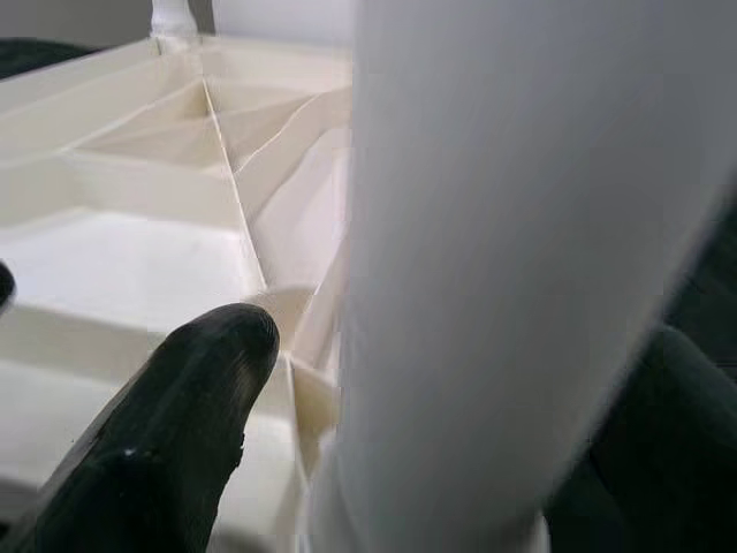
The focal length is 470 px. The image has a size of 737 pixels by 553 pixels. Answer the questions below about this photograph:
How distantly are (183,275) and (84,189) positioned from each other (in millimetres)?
88

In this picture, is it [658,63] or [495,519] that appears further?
[495,519]

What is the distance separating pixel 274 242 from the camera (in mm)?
254

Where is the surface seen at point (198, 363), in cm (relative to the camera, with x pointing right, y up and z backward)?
(-2.5, -1.4, -6.9)

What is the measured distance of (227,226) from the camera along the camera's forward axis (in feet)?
0.86

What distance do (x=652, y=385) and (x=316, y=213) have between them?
0.24m

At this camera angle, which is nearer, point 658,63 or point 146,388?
point 658,63

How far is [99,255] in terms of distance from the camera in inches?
9.37

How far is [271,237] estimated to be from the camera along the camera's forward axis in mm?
256

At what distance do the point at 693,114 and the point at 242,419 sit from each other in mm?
72

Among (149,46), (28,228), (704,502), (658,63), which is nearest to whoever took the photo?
(658,63)

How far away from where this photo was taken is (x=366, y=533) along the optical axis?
6.9 centimetres

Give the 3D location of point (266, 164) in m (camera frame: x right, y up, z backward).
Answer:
(-0.069, 0.072, -0.316)

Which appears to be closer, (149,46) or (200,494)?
(200,494)

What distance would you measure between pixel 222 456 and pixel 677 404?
0.214 ft

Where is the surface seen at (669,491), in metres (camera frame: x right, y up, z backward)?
(0.041, -0.030, -0.064)

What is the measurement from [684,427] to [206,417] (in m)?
0.07

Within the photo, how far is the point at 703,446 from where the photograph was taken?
0.199ft

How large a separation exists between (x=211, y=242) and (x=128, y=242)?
4.3 centimetres

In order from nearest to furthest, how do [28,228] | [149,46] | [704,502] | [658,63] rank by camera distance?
[658,63], [704,502], [28,228], [149,46]

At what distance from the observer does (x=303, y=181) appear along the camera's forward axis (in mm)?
318

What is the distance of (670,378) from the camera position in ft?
0.22

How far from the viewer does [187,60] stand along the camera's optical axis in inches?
19.17
